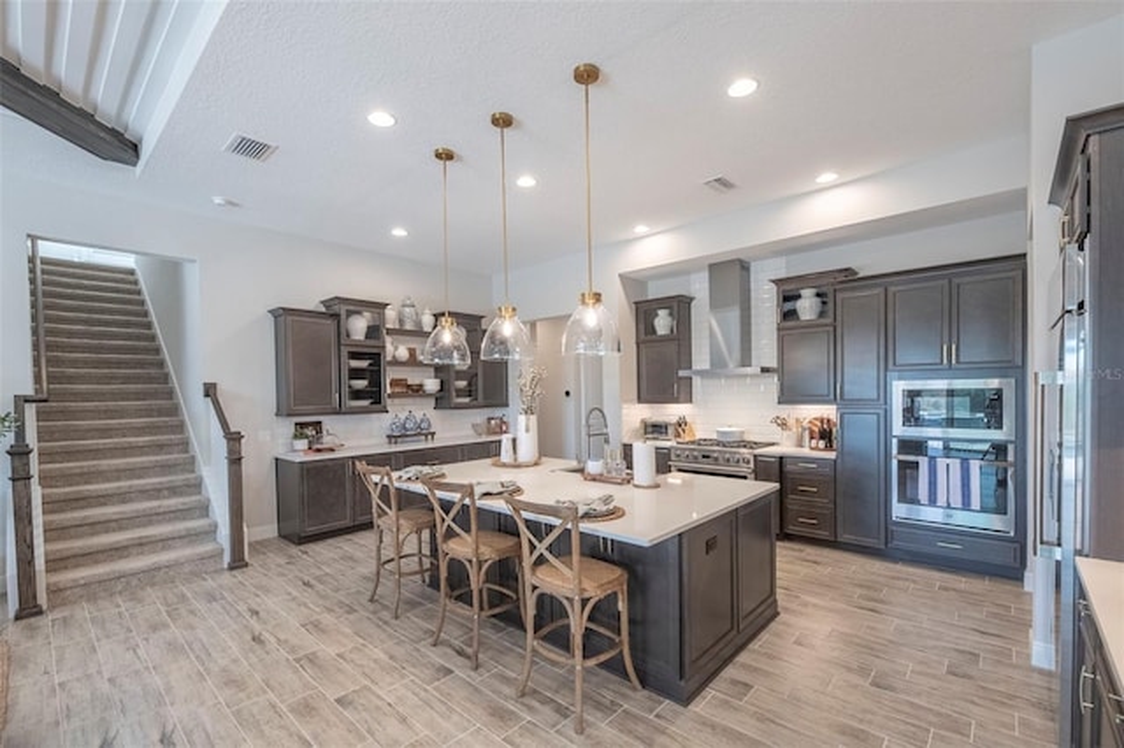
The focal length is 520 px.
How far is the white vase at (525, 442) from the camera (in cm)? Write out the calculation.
Opposite edges: (526, 413), (527, 464)
Actual size ≈ 39.0 cm
Apparent size = √((527 - 526)² + (464 - 413)²) = 51 px
Depth = focal length · actual size / apparent size = 520 · 39.0 / 51 = 397.6 cm
